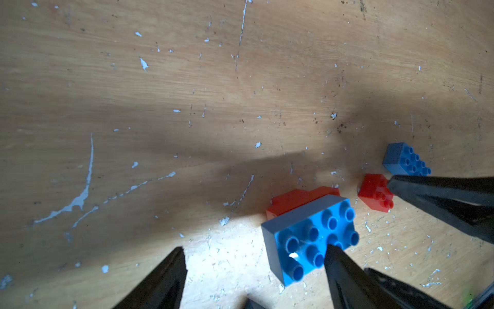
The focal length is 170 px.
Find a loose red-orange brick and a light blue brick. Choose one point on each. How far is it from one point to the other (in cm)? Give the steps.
Loose red-orange brick: at (374, 195), depth ≈ 19.7 cm
Light blue brick: at (312, 235), depth ≈ 11.2 cm
Gap in the image plane ≈ 10.0 cm
Depth gap = 19.7 - 11.2 = 8.5 cm
Straight-line distance = √(gap in the image plane² + depth gap²) = √(10.0² + 8.5²) = 13.1 cm
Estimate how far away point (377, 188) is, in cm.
19.8
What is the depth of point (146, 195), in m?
0.127
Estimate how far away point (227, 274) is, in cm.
14.9
